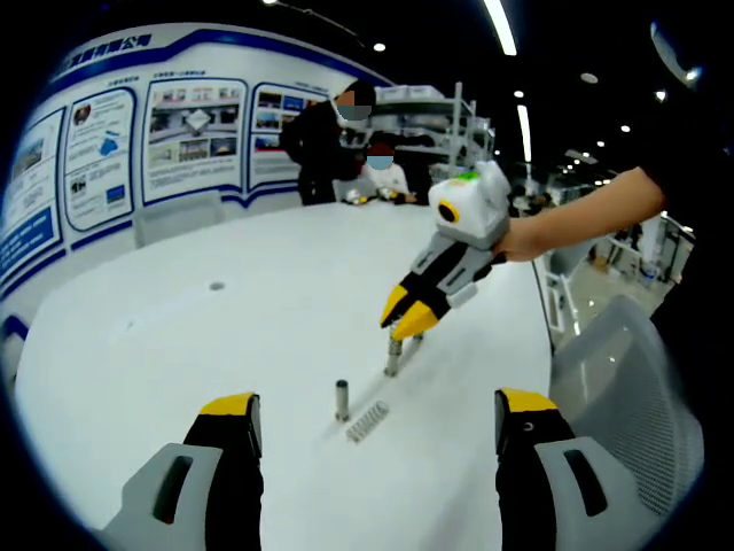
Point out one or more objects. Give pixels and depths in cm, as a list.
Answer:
- loose spring (367, 421): 22.3 cm
- bare metal pin (342, 400): 20.4 cm

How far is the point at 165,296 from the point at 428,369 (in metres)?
0.519

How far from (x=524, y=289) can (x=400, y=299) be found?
0.457 meters

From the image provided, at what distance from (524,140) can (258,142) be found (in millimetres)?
4594

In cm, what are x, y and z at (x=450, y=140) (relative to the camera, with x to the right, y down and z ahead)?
(76.6, -138.8, 203.2)

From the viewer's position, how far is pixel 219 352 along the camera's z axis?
0.281m

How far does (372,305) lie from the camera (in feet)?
1.399

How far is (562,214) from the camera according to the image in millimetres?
214

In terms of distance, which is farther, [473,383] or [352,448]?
[473,383]

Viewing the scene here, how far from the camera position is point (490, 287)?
1.751 ft

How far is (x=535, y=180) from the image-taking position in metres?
3.738

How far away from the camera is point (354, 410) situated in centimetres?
23.7

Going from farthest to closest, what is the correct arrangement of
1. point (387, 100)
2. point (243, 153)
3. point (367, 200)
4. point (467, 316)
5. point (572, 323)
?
1. point (387, 100)
2. point (243, 153)
3. point (367, 200)
4. point (572, 323)
5. point (467, 316)

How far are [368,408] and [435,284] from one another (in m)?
0.158

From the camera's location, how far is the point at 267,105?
1711 millimetres

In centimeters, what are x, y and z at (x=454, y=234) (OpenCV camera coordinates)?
(8.9, -5.0, 25.0)

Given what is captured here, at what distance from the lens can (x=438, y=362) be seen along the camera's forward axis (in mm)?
312

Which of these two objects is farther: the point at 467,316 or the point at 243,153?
the point at 243,153
